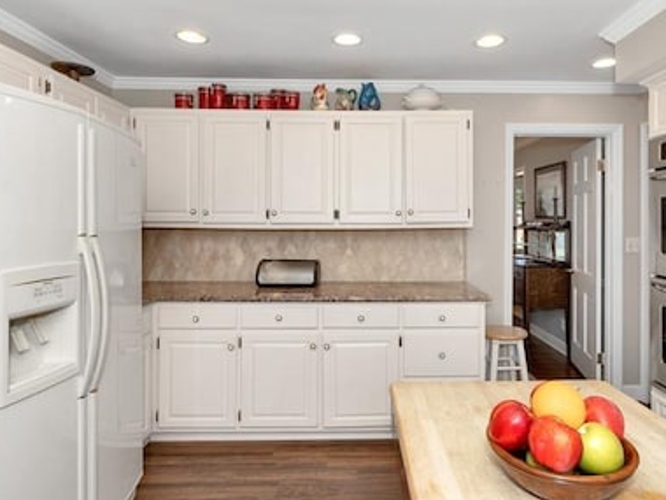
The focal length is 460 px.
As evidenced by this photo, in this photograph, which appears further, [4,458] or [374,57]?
[374,57]

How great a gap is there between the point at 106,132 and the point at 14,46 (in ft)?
3.87

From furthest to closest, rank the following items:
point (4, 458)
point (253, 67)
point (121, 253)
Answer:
point (253, 67) → point (121, 253) → point (4, 458)

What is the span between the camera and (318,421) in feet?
9.78

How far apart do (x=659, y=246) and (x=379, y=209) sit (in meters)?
1.66

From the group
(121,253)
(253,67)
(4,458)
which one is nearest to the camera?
(4,458)

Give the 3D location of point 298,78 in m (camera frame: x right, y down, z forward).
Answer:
(-0.24, -1.27, 3.35)

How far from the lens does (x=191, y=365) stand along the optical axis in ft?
9.86

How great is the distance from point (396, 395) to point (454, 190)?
200 cm

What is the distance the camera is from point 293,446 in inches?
117

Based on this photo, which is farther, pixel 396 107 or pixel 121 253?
pixel 396 107

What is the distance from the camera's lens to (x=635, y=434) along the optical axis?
3.62 ft

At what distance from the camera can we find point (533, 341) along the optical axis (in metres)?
5.34

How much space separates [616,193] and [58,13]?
3785 millimetres

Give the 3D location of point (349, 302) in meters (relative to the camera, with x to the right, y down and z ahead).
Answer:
(0.12, 0.32, 2.91)

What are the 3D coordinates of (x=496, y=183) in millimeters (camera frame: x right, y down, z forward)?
(1258, -514, 3394)

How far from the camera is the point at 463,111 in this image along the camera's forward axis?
314cm

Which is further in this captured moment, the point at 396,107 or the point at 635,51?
the point at 396,107

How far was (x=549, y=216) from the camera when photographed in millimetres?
5008

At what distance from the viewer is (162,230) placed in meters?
3.61

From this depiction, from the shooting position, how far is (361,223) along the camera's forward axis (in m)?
3.19

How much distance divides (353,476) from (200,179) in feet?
6.80

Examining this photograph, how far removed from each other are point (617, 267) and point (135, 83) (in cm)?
391
